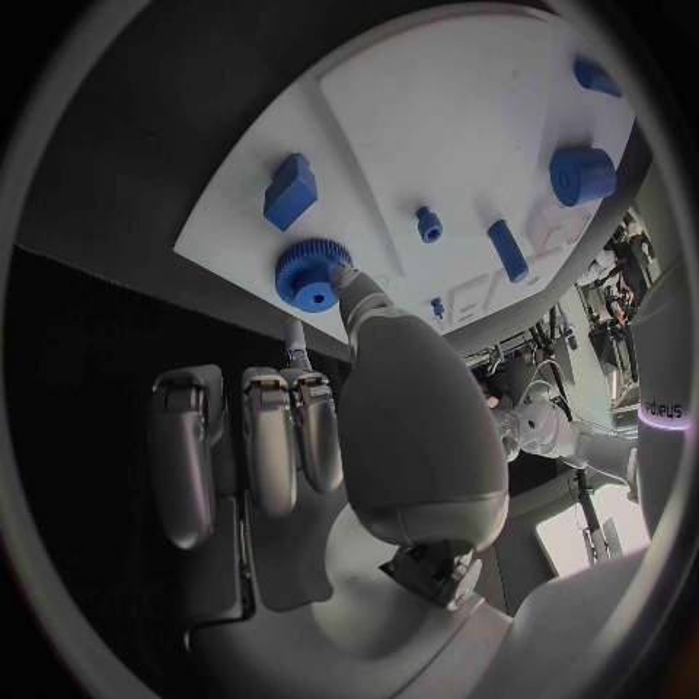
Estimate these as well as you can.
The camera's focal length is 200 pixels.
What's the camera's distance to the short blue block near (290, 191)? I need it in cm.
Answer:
That's 6 centimeters.
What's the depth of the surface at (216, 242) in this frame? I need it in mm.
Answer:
I'd estimate 99 millimeters.
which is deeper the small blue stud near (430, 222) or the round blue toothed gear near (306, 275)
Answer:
Looks like the round blue toothed gear.
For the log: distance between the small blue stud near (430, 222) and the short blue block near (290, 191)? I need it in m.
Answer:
Roughly 0.07 meters.
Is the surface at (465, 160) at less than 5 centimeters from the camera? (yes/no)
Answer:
no
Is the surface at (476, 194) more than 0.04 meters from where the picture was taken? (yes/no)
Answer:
yes
